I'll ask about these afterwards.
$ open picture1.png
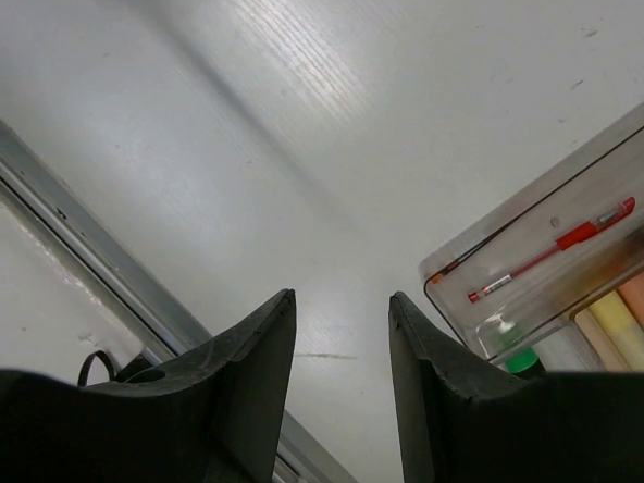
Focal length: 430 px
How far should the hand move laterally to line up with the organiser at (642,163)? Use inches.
9.0 inches to the right
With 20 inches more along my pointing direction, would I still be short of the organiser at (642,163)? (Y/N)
N
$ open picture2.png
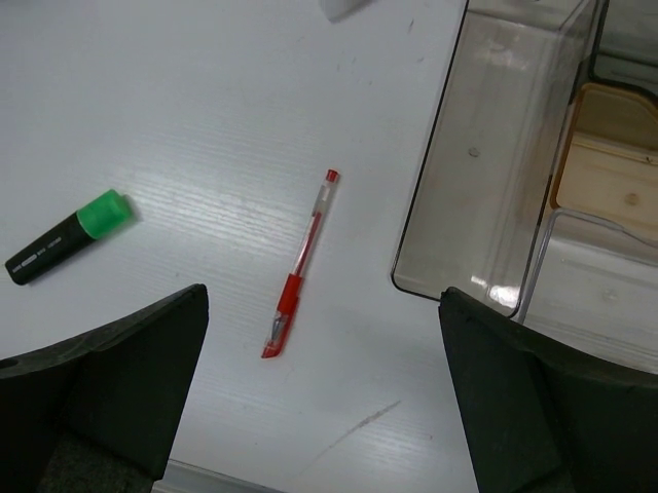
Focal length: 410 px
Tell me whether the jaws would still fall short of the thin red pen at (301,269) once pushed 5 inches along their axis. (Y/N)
N
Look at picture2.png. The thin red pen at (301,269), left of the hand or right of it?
left
